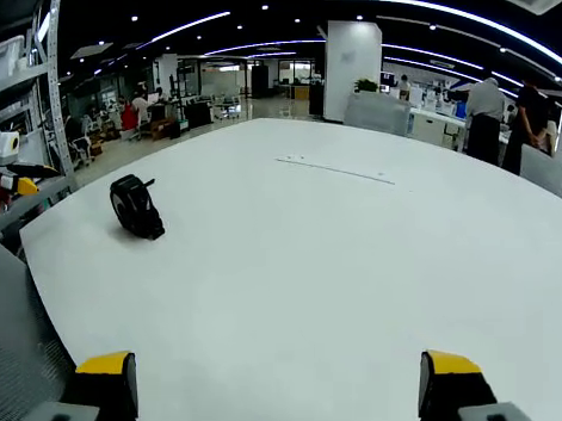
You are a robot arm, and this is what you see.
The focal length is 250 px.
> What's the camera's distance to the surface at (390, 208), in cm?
41.5 cm
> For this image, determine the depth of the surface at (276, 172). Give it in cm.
55.6 cm
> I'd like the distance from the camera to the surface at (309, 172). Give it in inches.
21.8 in
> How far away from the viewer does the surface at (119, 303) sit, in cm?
23.1 cm
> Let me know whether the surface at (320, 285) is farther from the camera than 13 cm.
yep
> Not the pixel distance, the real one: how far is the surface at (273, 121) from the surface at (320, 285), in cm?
104.9 cm
